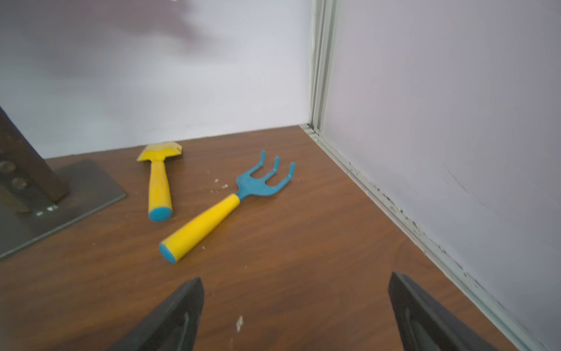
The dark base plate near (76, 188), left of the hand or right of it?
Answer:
left
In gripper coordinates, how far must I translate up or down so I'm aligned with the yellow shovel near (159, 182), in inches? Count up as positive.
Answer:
-2.0
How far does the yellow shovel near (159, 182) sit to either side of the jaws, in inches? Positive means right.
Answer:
-7.7
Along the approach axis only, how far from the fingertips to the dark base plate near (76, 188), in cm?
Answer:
20.2
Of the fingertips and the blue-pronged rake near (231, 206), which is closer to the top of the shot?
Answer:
the blue-pronged rake near (231, 206)
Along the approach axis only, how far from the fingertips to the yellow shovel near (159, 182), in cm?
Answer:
19.7
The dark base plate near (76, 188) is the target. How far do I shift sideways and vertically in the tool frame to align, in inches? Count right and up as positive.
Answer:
(-13.1, -2.5)
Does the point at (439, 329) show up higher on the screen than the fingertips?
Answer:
no
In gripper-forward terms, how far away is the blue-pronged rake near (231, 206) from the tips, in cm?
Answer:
16.8
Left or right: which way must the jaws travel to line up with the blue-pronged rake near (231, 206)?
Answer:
left
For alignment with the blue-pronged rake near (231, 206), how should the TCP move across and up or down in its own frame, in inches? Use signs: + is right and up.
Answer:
(-3.3, -2.8)
